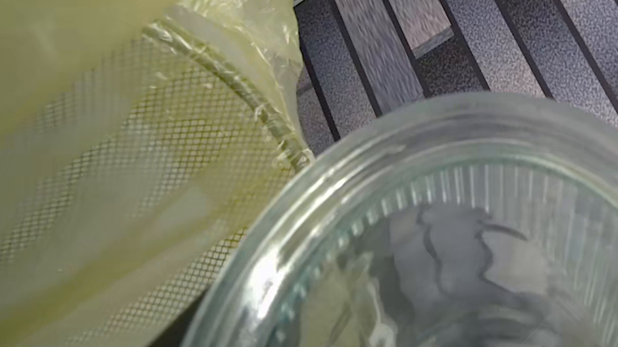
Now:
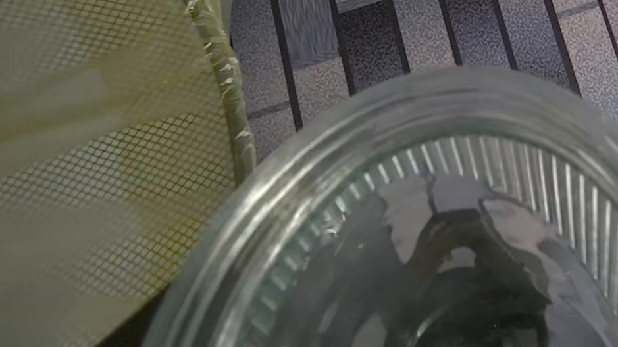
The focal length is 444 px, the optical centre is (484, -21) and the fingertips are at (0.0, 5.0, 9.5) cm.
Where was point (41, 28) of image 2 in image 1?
[144, 163]
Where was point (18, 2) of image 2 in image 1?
[121, 145]
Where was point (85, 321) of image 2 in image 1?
out of view
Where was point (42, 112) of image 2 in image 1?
[163, 233]
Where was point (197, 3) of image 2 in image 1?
[263, 108]
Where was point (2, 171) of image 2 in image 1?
[144, 292]
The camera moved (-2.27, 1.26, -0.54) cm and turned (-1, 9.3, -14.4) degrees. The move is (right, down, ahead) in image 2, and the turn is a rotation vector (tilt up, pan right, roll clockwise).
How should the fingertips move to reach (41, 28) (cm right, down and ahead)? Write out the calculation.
Match in image 1: (144, 163)
Lens distortion: small
Corrected for the turn = (144, 163) rotated by (1, -9.3, 14.4) degrees = (-28, 69)
Shift in x = -28 - 41 = -69 px
Pixels from centre = -28 - 484 = -512 px
Depth = (focal length * move right - pixels from centre * move ahead) / shift = (444 * (-2.27) - (-512) * (-0.54)) / (-69) = (-1007.88 - 276.48) / (-69) = -1284.36 / (-69) = 18.6 cm
Right of the camera ~ -18.7 cm
Down from the camera ~ 2.0 cm
From the fingertips = (right, down, depth) - fingertips = (-18.7, 2.0, 18.6) - (0.0, 5.0, 9.5) = (-18.7, -3.0, 9.1) cm
Between the fingers? no
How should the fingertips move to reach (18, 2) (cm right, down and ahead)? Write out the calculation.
Match in image 1: (121, 145)
Lens distortion: small
Corrected for the turn = (121, 145) rotated by (1, -9.3, 14.4) degrees = (-53, 43)
Shift in x = -53 - 18 = -71 px
Pixels from centre = -53 - 484 = -537 px
Depth = (focal length * move right - pixels from centre * move ahead) / shift = (444 * (-2.27) - (-537) * (-0.54)) / (-71) = (-1007.88 - 289.98) / (-71) = -1297.86 / (-71) = 18.3 cm
Right of the camera = (x - centre x) * depth / focal length = (18 - 484) * 18.3 / 444 = -19.2 cm
Down from the camera = (y - centre y) * depth / focal length = (2 - (-21)) * 18.3 / 444 = 0.9 cm
From the fingertips = (right, down, depth) - fingertips = (-19.2, 0.9, 18.3) - (0.0, 5.0, 9.5) = (-19.2, -4.1, 8.8) cm
Between the fingers? no
